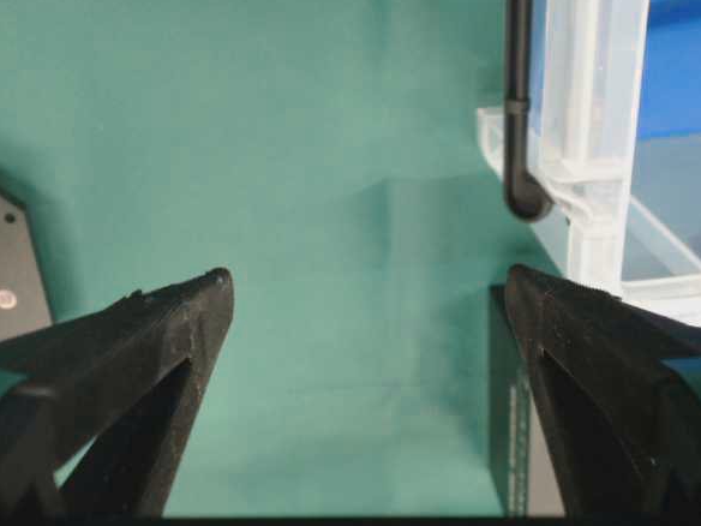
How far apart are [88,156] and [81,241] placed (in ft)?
0.158

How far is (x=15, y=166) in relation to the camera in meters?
0.381

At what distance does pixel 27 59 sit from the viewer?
35.8 cm

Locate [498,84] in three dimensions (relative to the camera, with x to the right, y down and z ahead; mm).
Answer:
(75, -91, 388)

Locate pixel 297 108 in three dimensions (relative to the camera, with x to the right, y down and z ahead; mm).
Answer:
(-27, -77, 382)

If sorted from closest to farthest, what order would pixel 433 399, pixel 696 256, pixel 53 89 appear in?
pixel 696 256 < pixel 53 89 < pixel 433 399

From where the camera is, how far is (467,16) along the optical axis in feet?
1.216

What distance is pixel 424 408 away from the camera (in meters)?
0.476

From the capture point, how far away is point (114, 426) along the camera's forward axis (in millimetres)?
133

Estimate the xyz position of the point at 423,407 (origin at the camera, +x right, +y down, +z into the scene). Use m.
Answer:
(0.045, 0.090, 0.476)

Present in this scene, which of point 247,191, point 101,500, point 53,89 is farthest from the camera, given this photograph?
point 247,191

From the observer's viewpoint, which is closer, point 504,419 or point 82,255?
point 82,255

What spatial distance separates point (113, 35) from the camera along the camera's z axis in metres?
0.357

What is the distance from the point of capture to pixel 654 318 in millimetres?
122

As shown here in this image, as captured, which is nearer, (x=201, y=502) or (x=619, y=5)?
(x=619, y=5)

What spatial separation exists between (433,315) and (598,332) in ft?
1.085

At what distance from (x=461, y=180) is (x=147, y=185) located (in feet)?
0.541

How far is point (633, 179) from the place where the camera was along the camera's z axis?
366 millimetres

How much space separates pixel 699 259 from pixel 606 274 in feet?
0.240

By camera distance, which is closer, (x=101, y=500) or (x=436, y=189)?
(x=101, y=500)

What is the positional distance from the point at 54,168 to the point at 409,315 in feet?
0.683

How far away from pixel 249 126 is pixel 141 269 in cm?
10.0

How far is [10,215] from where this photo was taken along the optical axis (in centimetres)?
37.5
